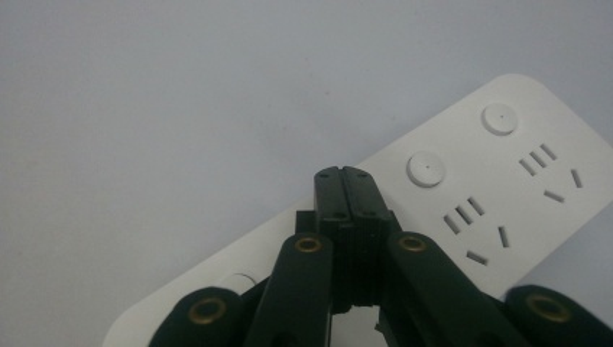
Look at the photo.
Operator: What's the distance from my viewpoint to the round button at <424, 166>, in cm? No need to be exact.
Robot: It's roughly 12 centimetres from the lens.
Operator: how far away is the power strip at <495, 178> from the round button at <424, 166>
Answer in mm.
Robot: My estimate is 29 millimetres.
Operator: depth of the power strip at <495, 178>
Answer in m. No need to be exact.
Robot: Depth: 0.12 metres.
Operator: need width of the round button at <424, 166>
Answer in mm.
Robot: My estimate is 15 millimetres.
